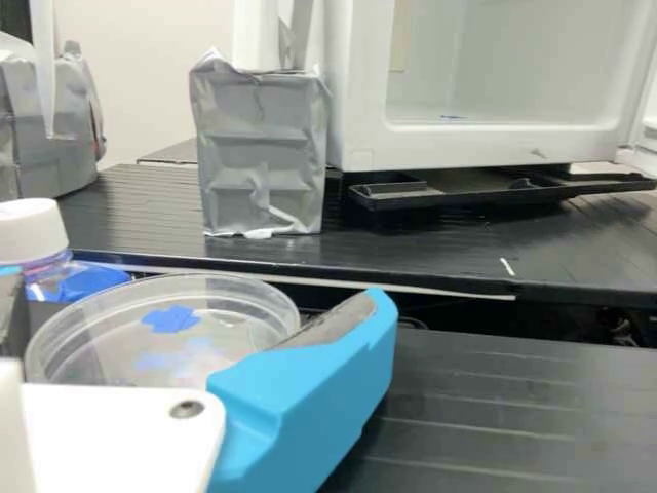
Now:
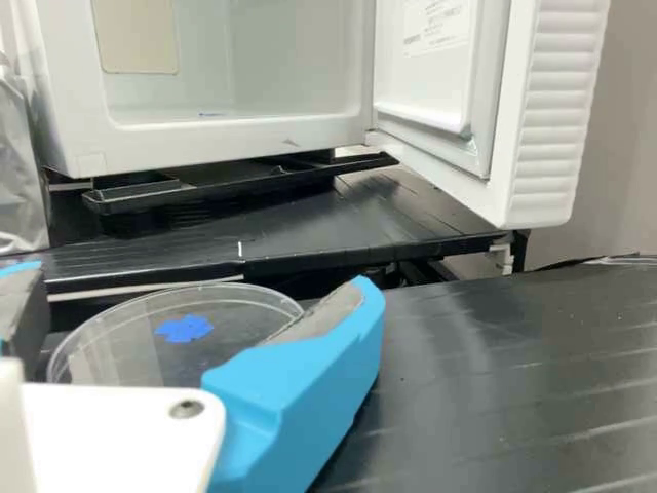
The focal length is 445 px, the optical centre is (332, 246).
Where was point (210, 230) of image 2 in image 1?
[462, 239]
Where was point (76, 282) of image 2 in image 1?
[356, 273]
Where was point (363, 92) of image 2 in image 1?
[627, 105]
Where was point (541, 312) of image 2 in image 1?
out of view
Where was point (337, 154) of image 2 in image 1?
[573, 170]
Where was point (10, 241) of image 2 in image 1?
[291, 223]
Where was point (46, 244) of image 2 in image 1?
[318, 230]
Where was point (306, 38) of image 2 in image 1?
[559, 41]
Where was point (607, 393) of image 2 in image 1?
out of view
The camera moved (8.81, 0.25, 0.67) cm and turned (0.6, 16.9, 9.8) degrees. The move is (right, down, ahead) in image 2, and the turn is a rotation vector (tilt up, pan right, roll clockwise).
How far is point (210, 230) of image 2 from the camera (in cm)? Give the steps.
Match in image 1: (462, 239)
Lens distortion: small
Without the rotation = (462, 239) rotated by (-0.6, -16.9, -9.8) degrees = (325, 234)
Shift in x = 325 - 210 = 115 px
Pixels from centre = 325 - 332 = -7 px
Depth = (focal length * move right - pixels from centre * move ahead) / shift = (445 * 8.81 - (-7) * 0.67) / 115 = (3920.45 - (-4.69)) / 115 = 3925.14 / 115 = 34.1 cm
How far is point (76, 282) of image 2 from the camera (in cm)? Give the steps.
Match in image 1: (356, 273)
Lens distortion: small
Without the rotation = (356, 273) rotated by (-0.6, -16.9, -9.8) degrees = (228, 285)
Shift in x = 228 - 76 = 152 px
Pixels from centre = 228 - 332 = -104 px
Depth = (focal length * move right - pixels from centre * move ahead) / shift = (445 * 8.81 - (-104) * 0.67) / 152 = (3920.45 - (-69.68)) / 152 = 3990.13 / 152 = 26.3 cm
